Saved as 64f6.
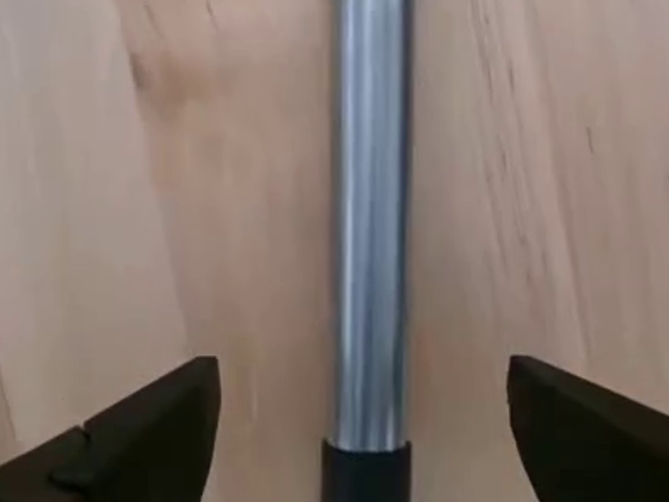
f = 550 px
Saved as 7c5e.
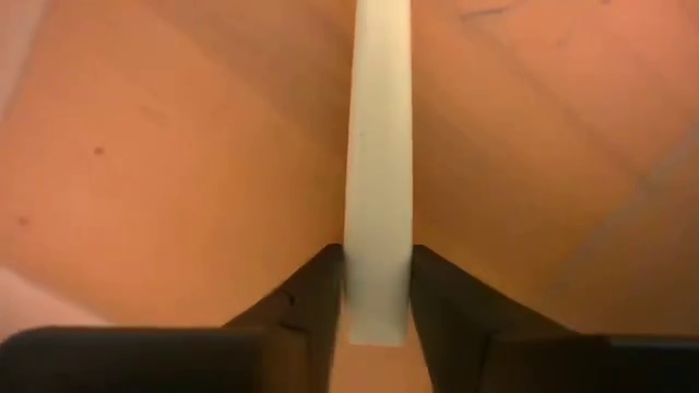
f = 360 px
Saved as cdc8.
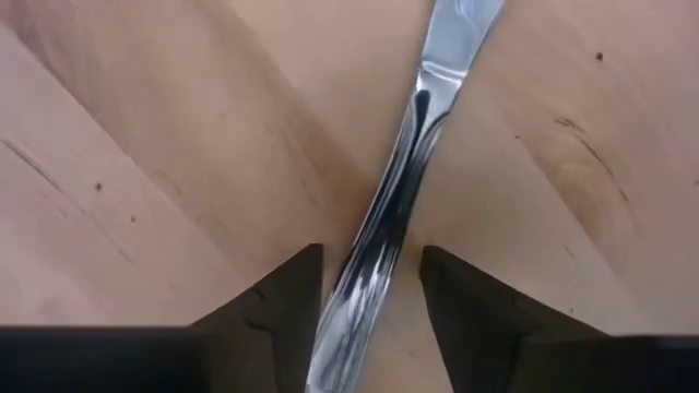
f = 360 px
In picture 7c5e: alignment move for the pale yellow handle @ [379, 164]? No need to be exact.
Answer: For a straight-on approach to the pale yellow handle @ [379, 164], shift the end effector 2 millimetres left and 32 millimetres up.
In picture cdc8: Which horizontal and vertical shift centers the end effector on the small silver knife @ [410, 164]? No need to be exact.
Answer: The gripper is lined up with the small silver knife @ [410, 164] once it moves 8 millimetres right and 29 millimetres up.
